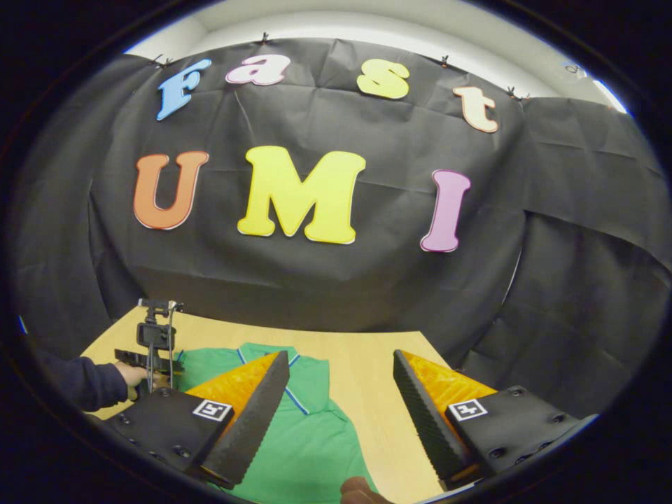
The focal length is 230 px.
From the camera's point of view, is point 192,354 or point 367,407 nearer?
point 367,407

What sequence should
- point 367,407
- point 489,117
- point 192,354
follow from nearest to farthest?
point 367,407
point 192,354
point 489,117

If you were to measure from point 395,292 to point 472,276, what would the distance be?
1.067ft

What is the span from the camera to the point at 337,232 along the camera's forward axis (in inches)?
26.06

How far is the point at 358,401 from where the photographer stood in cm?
42.0

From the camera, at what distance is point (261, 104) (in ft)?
1.89

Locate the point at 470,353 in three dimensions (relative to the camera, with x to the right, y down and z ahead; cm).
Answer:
(64.1, 54.1, 82.7)

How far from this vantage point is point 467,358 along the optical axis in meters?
0.83

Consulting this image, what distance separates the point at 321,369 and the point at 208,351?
0.33m

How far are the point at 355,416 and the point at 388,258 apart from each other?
515 mm

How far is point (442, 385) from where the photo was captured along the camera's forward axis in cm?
8.6

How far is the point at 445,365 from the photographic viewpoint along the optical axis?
56.5cm

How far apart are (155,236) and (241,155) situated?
16.60 inches

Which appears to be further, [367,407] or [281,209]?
[281,209]

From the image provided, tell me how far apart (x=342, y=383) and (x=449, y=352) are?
1.981ft

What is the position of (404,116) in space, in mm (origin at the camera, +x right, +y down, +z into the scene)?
(238, -548, 635)

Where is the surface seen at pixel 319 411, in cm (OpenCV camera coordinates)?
(-3.8, 38.6, 36.7)

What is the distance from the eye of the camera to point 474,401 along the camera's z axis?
0.194 ft

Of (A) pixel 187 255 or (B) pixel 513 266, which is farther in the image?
(B) pixel 513 266

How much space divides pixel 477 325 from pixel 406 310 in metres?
0.37

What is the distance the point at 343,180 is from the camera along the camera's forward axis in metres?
0.64

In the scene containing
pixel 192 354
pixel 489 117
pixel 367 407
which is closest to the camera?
pixel 367 407

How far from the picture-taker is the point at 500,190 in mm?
679
